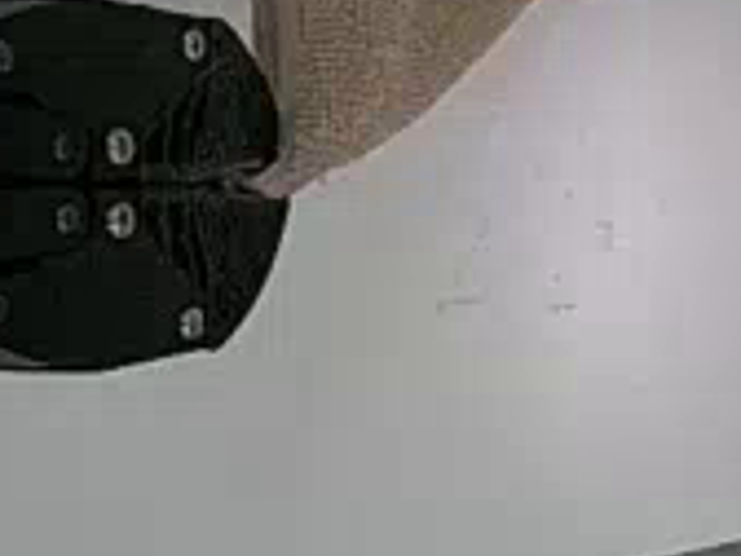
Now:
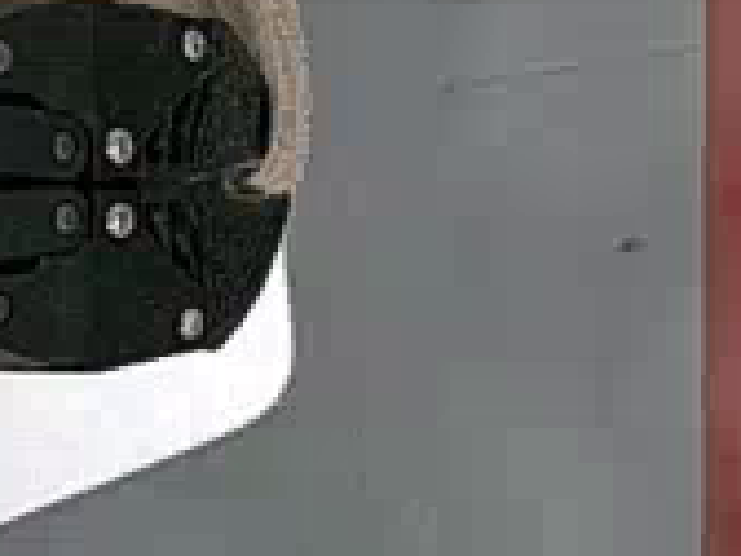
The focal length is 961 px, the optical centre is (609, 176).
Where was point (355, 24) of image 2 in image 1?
out of view
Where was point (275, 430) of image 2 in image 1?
hidden
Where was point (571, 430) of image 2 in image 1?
out of view
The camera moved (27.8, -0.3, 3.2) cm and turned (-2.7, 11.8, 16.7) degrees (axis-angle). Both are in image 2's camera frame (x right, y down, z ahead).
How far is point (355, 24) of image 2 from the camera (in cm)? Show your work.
Same point in image 1: out of view, so can't triangulate
Estimated depth ≈ 151.3 cm
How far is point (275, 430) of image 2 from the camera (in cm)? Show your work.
Same point in image 1: hidden, so can't triangulate
Estimated depth ≈ 150.9 cm
